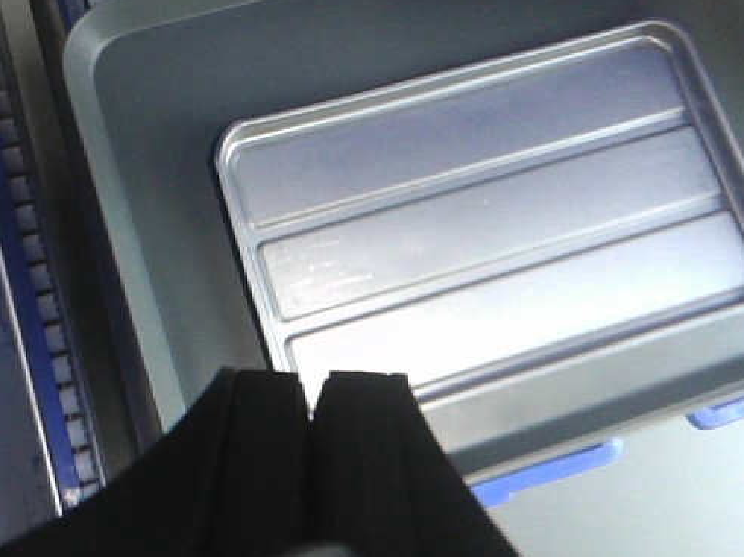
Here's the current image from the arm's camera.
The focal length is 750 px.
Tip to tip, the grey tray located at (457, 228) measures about 9.1 inches.
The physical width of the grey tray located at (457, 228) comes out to 5.4 inches.
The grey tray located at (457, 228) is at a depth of 13.2 inches.
